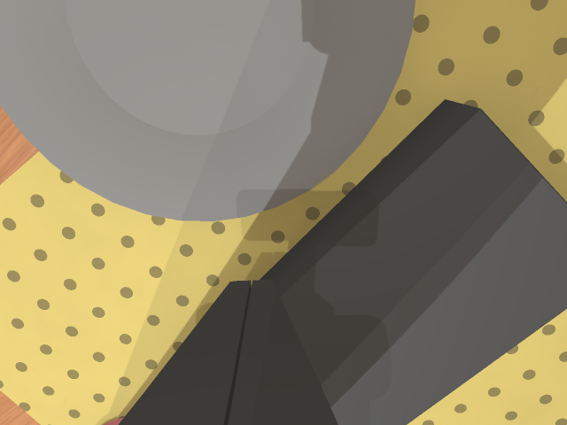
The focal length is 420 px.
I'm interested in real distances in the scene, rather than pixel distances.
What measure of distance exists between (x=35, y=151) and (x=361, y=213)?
0.650 ft

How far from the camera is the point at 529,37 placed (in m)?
0.22

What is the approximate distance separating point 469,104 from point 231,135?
0.14 metres

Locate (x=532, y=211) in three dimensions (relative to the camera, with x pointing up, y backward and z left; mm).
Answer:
(1, -203, -121)

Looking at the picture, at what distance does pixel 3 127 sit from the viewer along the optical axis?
249 mm

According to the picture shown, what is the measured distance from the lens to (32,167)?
257 mm

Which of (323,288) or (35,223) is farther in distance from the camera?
(35,223)

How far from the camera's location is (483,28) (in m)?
0.22

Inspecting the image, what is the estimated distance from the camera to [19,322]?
0.30 metres

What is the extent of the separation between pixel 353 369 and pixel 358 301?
0.04 metres

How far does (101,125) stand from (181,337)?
15.4 centimetres

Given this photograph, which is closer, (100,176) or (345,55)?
(345,55)

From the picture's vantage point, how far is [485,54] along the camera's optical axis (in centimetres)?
22.6

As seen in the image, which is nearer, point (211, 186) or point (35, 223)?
point (211, 186)

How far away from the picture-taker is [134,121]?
0.24m

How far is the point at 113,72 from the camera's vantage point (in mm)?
232

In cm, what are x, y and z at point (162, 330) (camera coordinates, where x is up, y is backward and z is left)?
(-8.3, -29.5, 8.5)
